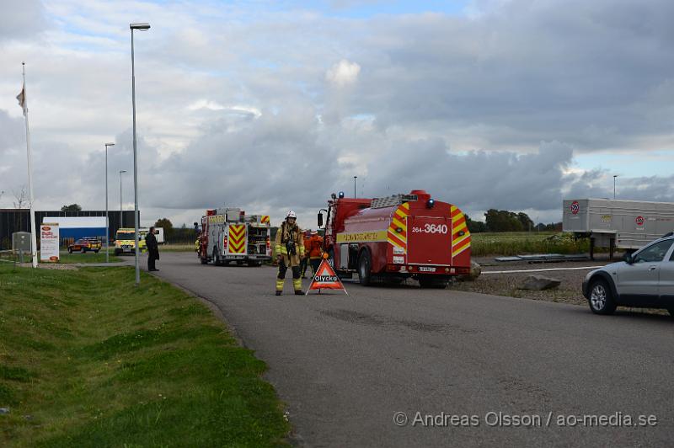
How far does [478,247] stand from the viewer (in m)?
45.8

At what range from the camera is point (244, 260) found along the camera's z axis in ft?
143

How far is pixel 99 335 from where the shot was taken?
1628cm

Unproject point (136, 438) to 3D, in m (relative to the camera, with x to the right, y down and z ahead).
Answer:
(-1.69, 1.81, 6.68)

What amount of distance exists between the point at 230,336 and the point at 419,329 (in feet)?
10.1

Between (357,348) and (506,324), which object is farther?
(506,324)

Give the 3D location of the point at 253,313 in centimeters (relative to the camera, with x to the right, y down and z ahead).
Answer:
(-166, 178, 1571)

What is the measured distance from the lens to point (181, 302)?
18.7 meters

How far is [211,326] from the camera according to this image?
43.9 ft

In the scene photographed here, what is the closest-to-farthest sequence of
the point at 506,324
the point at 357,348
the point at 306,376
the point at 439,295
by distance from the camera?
the point at 306,376 → the point at 357,348 → the point at 506,324 → the point at 439,295

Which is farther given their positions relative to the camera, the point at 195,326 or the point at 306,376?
the point at 195,326

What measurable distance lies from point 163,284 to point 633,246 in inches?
957

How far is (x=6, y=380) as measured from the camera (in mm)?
10844

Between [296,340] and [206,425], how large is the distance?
5.17m

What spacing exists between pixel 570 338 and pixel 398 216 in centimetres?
1253

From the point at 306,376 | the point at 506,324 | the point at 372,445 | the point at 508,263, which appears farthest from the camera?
the point at 508,263

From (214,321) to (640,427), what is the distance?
901cm

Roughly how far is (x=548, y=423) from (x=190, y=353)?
5603mm

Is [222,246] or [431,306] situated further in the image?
[222,246]

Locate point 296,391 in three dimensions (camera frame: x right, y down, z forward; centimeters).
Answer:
(-41, 173, 817)

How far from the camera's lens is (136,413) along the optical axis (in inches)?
303

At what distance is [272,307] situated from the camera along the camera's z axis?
16906mm

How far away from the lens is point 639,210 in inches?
1543
